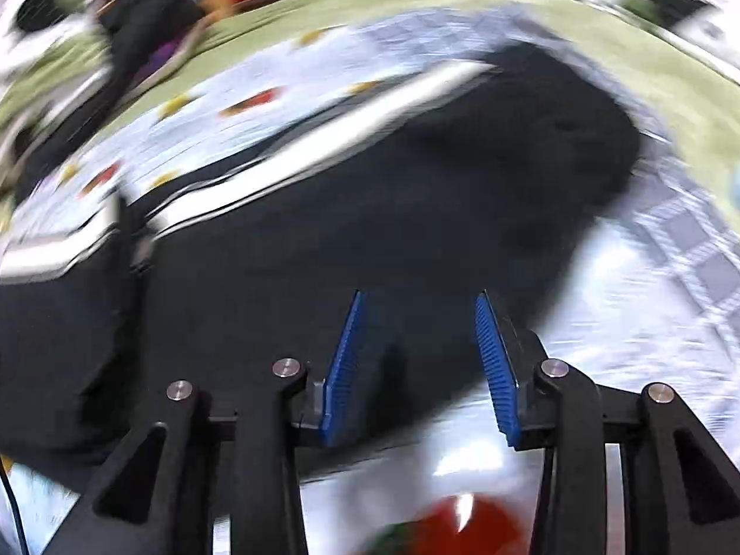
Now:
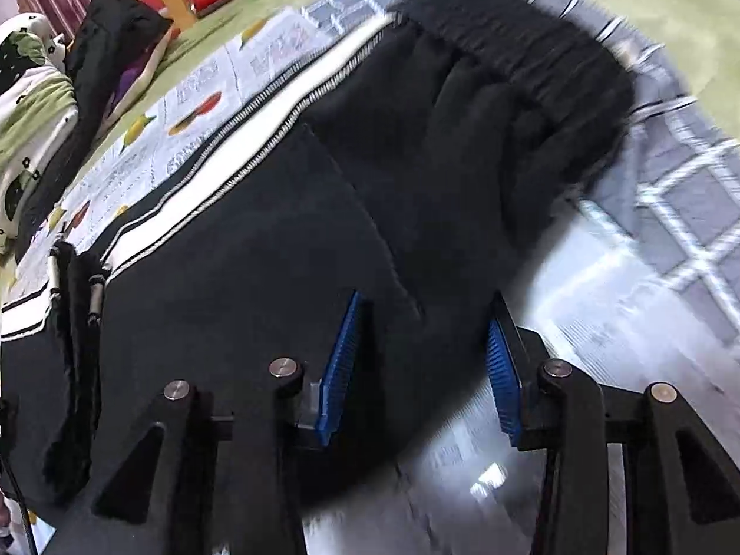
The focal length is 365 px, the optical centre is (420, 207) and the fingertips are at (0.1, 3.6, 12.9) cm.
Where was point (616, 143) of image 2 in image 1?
[622, 181]
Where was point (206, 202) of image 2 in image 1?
[284, 182]
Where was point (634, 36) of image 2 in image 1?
[644, 107]
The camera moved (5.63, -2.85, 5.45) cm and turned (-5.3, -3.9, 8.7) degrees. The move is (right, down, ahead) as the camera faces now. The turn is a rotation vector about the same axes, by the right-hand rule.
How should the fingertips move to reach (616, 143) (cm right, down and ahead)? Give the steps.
Match in image 1: (622, 181)
Lens distortion: too large to triangulate
Estimated depth ≈ 13.9 cm
Right of the camera ≈ 8.4 cm
Down from the camera ≈ -2.8 cm
Offset = (right, down, depth) − fingertips = (8.4, -2.8, 13.9) − (0.1, 3.6, 12.9) = (8.3, -6.4, 1.0) cm
Would the fingertips close on that exact spot? no
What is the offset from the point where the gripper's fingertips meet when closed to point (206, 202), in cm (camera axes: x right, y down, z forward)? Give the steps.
Match in image 1: (284, 182)
Lens distortion: too large to triangulate
Estimated depth ≈ 20.7 cm
Right of the camera ≈ -13.9 cm
Down from the camera ≈ -0.3 cm
Offset = (right, down, depth) − fingertips = (-13.9, -0.3, 20.7) − (0.1, 3.6, 12.9) = (-14.0, -3.9, 7.8) cm
Would the fingertips close on that exact spot? no
